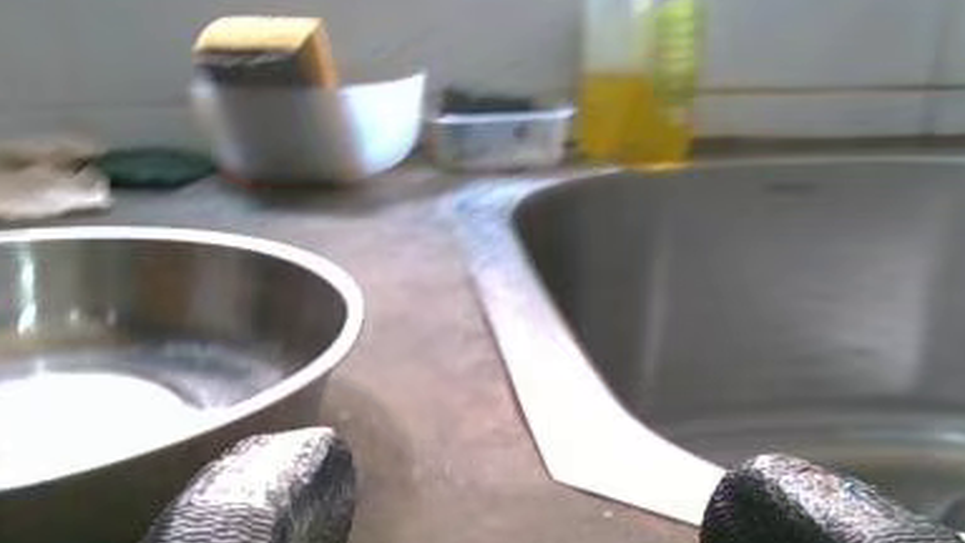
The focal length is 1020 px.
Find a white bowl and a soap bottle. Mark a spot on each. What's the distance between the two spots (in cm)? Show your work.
White bowl: pixel (277, 134), depth: about 55.5 cm
Soap bottle: pixel (644, 26), depth: about 60.5 cm
Difference across the image: about 22.2 cm
Depth difference = 60.5 - 55.5 = 5.0 cm
Distance = sqrt(difference across the image^2 + depth difference^2) = sqrt(22.2^2 + 5.0^2) = 22.8 cm
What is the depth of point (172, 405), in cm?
28.8
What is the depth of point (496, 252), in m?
0.448
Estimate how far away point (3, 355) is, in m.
0.315
